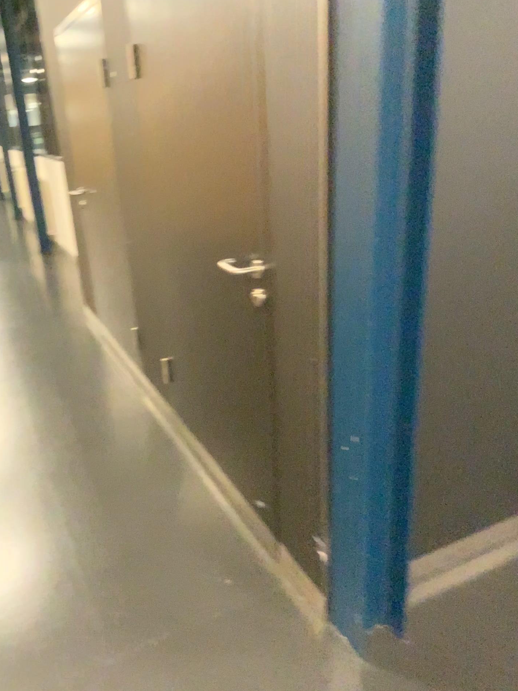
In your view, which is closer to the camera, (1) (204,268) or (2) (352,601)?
(2) (352,601)

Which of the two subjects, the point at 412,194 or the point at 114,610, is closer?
the point at 412,194

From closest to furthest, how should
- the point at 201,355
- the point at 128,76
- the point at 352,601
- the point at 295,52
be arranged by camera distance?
the point at 295,52
the point at 352,601
the point at 201,355
the point at 128,76

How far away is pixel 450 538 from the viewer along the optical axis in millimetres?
1928

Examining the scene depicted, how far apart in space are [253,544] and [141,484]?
613 millimetres

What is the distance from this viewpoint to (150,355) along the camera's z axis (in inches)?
121

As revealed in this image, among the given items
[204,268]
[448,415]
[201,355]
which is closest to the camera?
[448,415]

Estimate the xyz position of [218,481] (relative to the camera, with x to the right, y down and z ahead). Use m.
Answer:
(-0.17, 0.56, 2.42)

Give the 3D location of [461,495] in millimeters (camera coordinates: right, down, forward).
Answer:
(646, 477, 1871)

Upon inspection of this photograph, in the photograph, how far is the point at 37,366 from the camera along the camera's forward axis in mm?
3730

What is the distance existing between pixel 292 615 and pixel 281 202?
1222 millimetres

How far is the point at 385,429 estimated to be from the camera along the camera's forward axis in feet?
4.83

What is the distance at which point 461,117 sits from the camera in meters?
1.40

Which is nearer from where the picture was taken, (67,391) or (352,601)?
(352,601)

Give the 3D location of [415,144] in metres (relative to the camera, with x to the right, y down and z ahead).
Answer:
(0.34, -0.44, 1.27)

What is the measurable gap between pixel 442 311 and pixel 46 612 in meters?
1.50

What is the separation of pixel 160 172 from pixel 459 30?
1315 mm

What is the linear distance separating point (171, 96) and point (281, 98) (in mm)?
802

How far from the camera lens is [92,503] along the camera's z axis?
92.0 inches

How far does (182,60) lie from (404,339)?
3.90 ft

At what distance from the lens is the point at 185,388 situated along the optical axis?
259 cm

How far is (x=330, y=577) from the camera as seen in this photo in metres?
1.66

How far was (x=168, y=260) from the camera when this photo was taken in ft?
8.04
